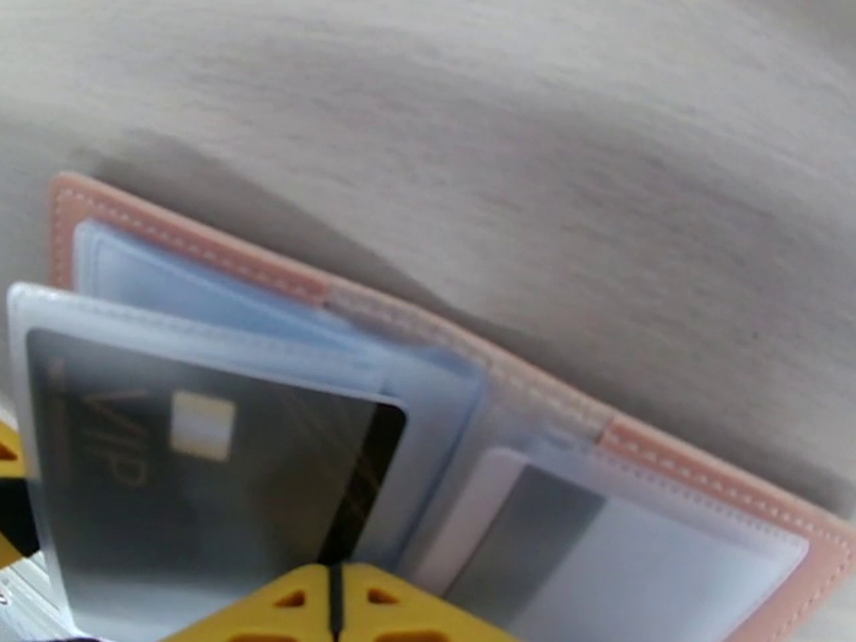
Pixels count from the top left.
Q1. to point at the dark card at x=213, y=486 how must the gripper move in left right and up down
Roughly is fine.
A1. left by 22mm and up by 25mm

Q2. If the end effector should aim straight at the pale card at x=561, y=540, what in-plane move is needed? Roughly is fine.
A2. right by 31mm and up by 19mm

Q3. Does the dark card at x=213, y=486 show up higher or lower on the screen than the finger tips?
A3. higher

